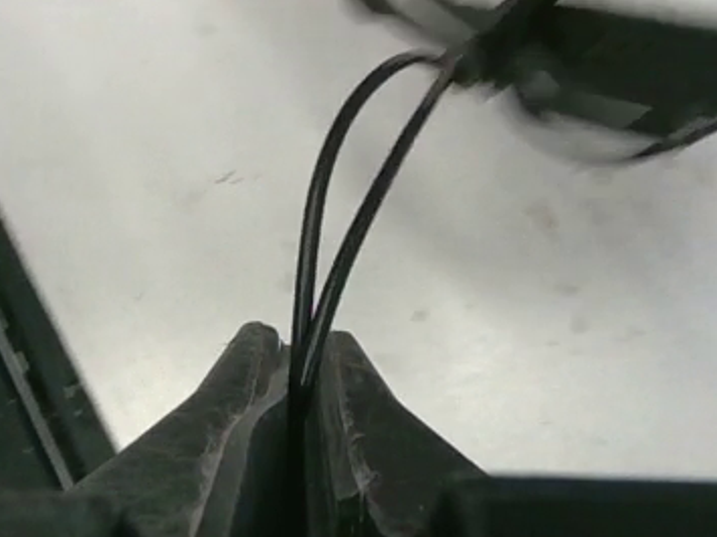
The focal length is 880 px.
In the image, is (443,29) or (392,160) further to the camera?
(392,160)

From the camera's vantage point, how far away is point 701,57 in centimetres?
24.7

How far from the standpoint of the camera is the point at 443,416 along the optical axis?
39.9cm

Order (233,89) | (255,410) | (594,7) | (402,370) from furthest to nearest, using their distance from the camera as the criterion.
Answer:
(233,89)
(402,370)
(594,7)
(255,410)

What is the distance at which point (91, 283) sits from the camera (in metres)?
0.427

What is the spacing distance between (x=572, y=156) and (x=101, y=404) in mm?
252

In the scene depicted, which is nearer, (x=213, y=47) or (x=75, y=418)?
(x=75, y=418)

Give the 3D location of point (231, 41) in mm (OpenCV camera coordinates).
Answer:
(-66, -118, 449)

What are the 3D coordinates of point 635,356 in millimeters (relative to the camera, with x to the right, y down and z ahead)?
(122, 39, 398)

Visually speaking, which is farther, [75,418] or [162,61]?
[162,61]

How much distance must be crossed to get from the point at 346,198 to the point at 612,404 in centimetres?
15.3

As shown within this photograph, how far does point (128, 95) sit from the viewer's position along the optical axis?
0.447 m

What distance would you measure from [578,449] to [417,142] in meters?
0.160

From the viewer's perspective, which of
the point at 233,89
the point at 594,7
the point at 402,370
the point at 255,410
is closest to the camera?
the point at 255,410

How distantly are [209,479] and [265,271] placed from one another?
342 mm

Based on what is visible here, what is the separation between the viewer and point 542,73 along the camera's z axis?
0.267 meters

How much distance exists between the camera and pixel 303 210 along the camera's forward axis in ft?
1.396

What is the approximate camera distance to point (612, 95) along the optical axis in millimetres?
262

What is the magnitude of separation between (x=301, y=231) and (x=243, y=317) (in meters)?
0.057

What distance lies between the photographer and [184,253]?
42.6cm

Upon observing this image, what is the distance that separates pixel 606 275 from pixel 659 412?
6.4 centimetres

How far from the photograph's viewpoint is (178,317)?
41.9 cm

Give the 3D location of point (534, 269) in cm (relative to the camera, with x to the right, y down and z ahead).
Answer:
(8.0, 0.0, 41.0)
